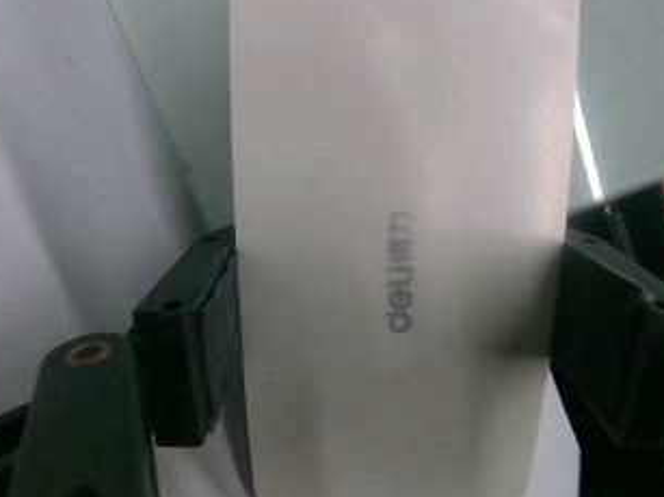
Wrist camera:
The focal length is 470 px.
How far from the camera would you say the point at column 362, row 212 is?
0.088 meters
How far from the camera would you say the point at column 574, row 336 is?
0.085 meters
How far from the camera would you say the point at column 91, row 61 is?
0.112 meters
How far from the camera would you say the point at column 336, row 18 is?
0.083 meters
How far from the camera would you say the point at column 353, row 126 is?
0.086 meters
How far from the camera would you say the point at column 569, row 24 is?
0.080 meters
